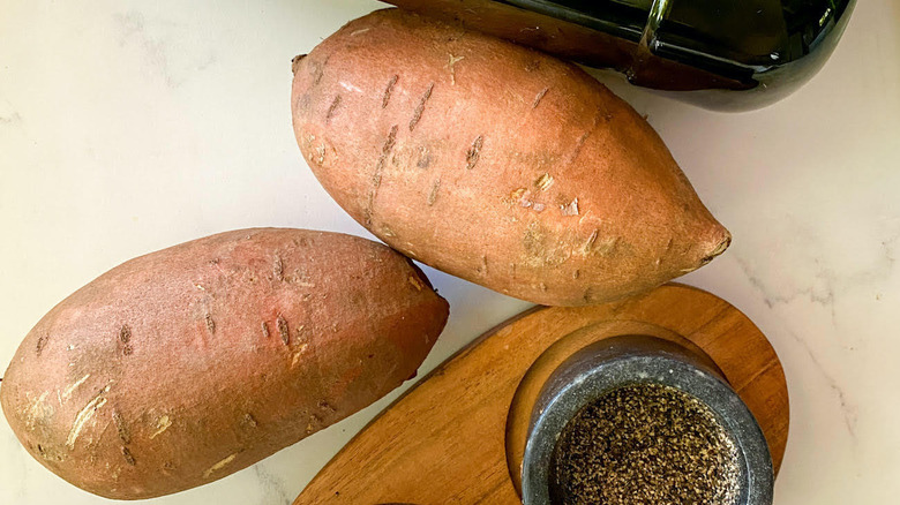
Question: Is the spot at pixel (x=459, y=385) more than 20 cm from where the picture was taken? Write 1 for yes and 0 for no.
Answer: 1

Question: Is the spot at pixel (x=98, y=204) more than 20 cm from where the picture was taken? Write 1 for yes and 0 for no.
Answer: 1

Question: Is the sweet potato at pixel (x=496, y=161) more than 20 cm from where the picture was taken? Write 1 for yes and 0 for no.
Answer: 1

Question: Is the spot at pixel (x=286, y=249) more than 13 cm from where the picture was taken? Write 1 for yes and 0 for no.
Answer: 1

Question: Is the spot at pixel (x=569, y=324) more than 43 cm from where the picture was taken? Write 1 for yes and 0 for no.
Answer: 0

